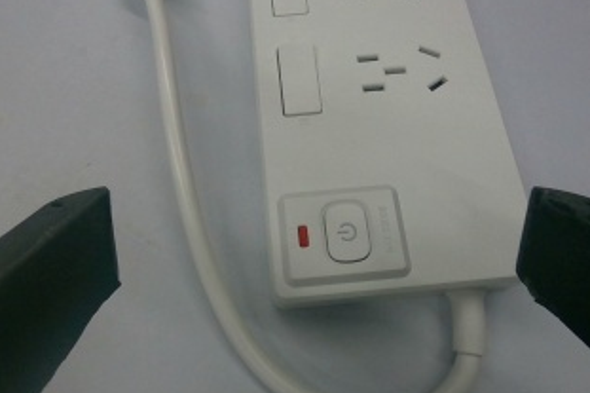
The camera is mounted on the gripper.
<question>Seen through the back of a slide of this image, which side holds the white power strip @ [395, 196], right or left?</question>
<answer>left</answer>
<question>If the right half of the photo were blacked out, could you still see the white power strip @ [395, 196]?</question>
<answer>no</answer>
